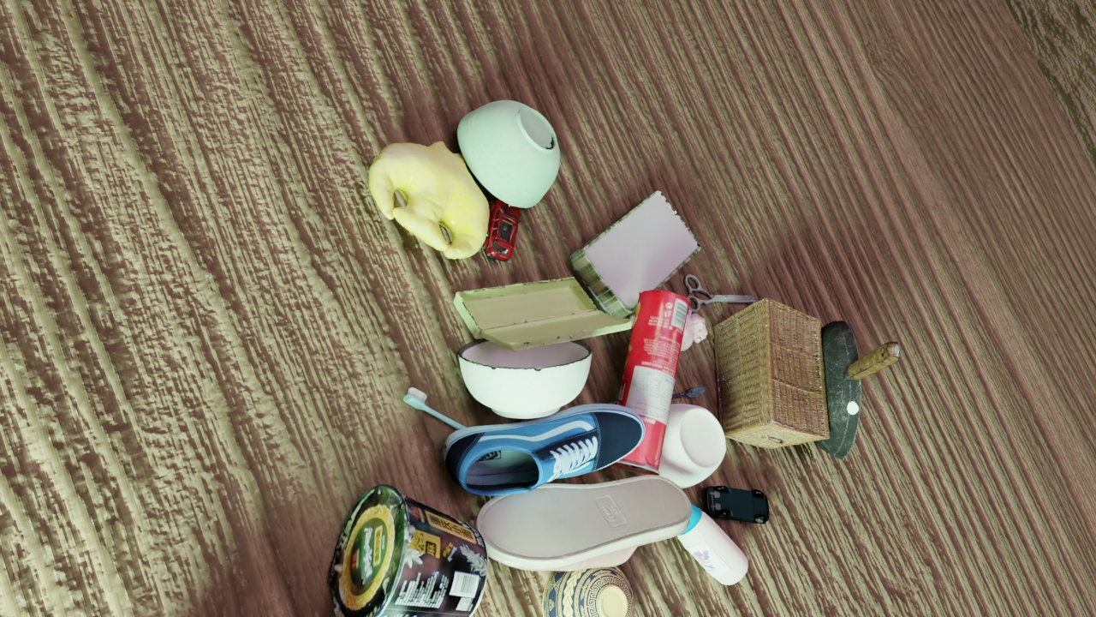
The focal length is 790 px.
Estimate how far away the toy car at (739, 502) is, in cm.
107.6
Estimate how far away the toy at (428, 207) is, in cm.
96.0
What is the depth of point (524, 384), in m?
0.870
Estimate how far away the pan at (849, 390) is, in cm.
109.3
